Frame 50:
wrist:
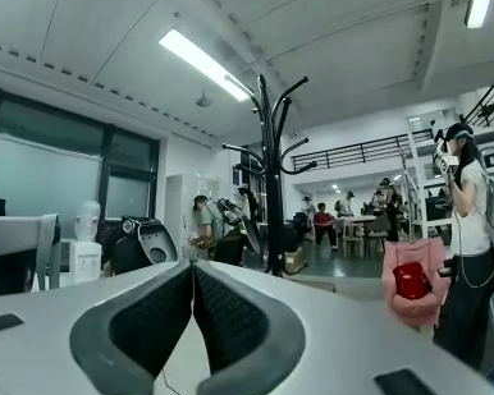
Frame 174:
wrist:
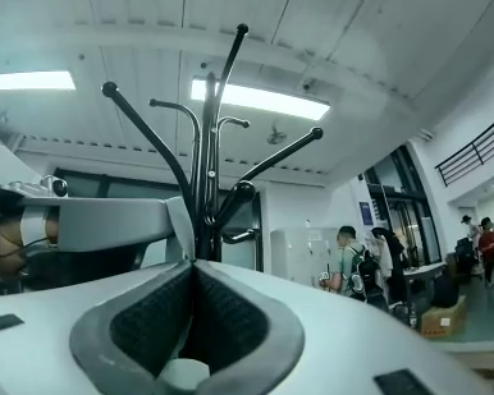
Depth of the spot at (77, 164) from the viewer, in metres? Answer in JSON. {"value_m": 2.3}
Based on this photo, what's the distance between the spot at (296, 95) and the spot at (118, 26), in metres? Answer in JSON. {"value_m": 1.5}
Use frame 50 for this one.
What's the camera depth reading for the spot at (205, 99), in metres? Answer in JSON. {"value_m": 2.0}
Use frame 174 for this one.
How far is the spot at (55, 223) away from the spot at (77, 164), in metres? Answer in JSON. {"value_m": 3.5}
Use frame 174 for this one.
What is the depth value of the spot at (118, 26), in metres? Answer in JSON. {"value_m": 0.9}
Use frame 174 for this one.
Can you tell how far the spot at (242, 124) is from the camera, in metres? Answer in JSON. {"value_m": 0.5}
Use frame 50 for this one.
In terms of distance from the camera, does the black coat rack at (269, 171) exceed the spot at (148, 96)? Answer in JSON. {"value": false}
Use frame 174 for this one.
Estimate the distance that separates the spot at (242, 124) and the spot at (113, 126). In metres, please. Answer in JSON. {"value_m": 2.4}
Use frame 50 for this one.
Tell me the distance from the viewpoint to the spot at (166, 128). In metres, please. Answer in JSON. {"value_m": 3.0}
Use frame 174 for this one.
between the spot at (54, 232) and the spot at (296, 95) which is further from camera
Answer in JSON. {"value": "spot at (296, 95)"}
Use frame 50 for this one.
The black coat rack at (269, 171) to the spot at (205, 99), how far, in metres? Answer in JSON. {"value_m": 1.8}
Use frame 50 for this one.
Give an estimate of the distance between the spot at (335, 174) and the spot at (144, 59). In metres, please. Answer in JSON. {"value_m": 5.7}
